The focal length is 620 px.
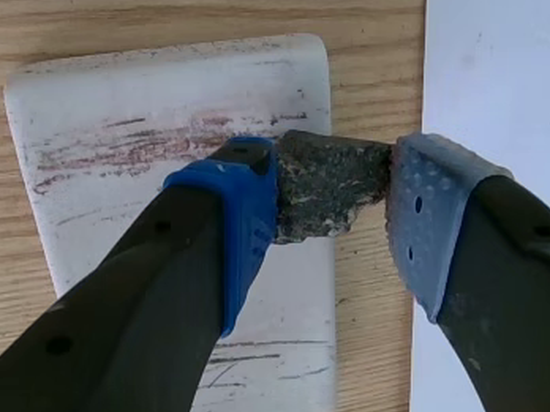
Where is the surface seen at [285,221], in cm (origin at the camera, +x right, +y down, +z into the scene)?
(0.2, 0.3, 13.5)

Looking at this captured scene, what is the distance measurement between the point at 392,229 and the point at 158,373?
64 millimetres

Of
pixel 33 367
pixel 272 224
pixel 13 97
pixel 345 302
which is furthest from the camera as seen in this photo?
pixel 345 302

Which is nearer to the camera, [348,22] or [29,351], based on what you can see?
[29,351]

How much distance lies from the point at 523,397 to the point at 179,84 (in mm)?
76

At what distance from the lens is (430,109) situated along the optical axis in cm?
13.7

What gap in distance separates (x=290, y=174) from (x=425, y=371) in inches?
3.16

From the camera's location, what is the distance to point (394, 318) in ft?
0.546

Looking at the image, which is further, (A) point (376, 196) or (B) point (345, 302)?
(B) point (345, 302)

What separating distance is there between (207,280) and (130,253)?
0.019m

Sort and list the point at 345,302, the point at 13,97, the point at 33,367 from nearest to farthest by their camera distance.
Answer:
the point at 33,367 → the point at 13,97 → the point at 345,302

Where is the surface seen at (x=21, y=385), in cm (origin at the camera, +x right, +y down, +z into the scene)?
(-2.7, 1.9, 6.8)

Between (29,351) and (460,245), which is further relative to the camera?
(460,245)

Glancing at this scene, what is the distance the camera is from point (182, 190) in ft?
0.358

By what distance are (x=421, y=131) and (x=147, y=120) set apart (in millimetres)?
62

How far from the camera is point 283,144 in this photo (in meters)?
0.122

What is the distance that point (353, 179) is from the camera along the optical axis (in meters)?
0.131

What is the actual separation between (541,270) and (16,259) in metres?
0.107

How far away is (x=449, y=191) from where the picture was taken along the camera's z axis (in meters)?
0.107

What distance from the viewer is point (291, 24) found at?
0.401ft

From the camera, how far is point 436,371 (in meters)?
0.178

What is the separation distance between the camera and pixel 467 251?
0.106 m

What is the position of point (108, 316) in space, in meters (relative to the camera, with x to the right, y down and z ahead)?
(-0.021, 0.014, 0.079)
